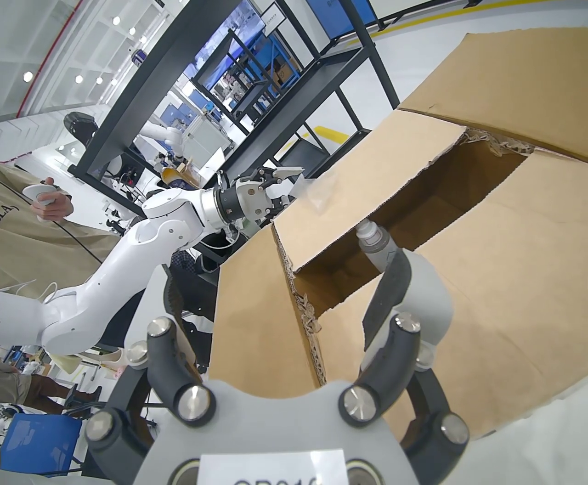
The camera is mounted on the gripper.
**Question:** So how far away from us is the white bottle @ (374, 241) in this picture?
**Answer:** Approximately 266 mm

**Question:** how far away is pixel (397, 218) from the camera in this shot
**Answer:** Approximately 345 mm

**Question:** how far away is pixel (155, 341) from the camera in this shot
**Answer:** Approximately 73 mm

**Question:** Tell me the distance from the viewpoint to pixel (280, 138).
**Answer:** Approximately 637 mm

